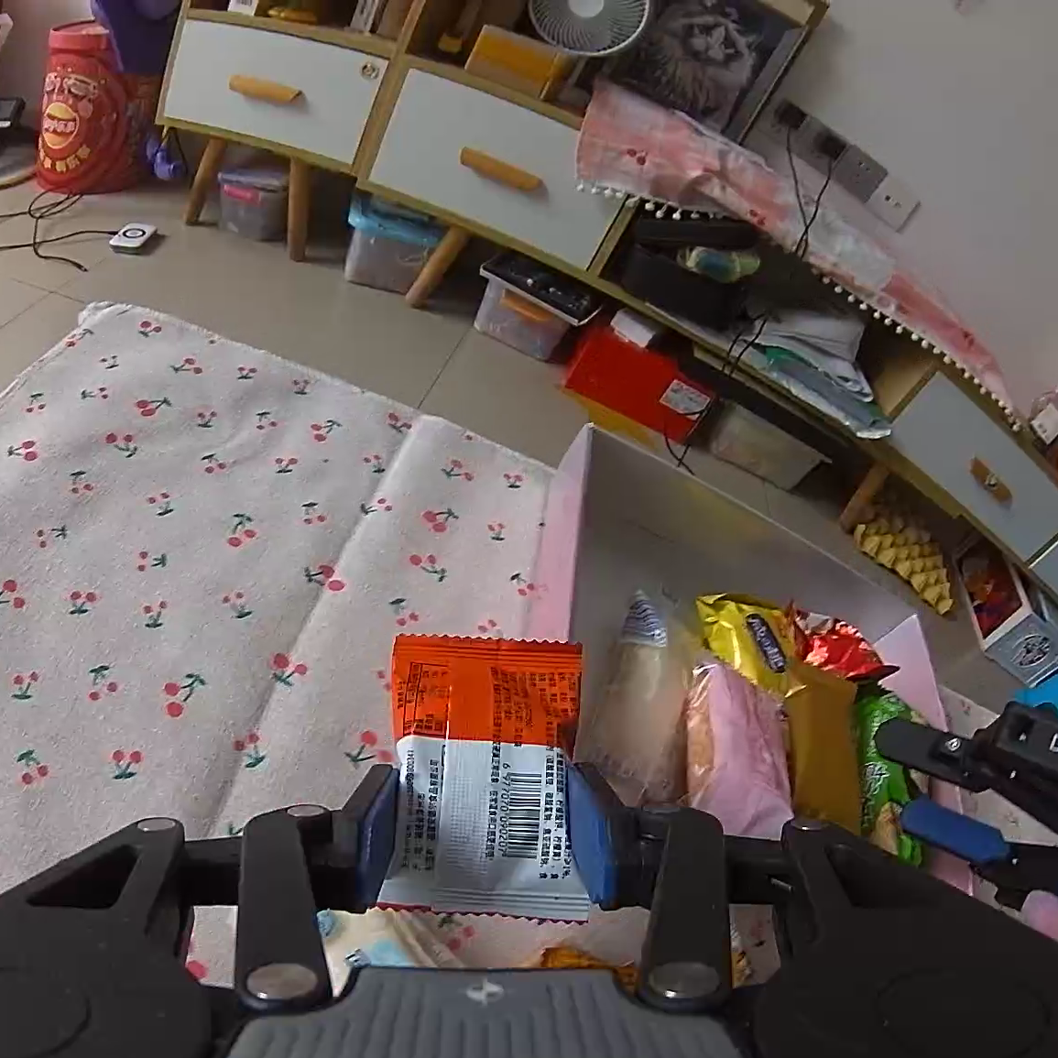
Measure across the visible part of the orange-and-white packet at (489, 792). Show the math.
Real size ≈ 5.9 cm
Opposite edges: (483, 911), (499, 640)
Size in the image = sqrt((499 - 483)^2 + (911 - 640)^2) = 271 px
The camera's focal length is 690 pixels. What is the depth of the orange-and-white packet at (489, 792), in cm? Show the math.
Depth = focal length * real size / size in the image = 690 * 5.9 / 271 = 15.0 cm
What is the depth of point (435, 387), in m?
0.941
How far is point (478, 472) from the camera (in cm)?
34.3
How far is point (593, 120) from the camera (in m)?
0.738
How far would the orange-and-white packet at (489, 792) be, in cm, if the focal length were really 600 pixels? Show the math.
Depth = focal length * real size / size in the image = 600 * 5.9 / 271 = 13.1 cm
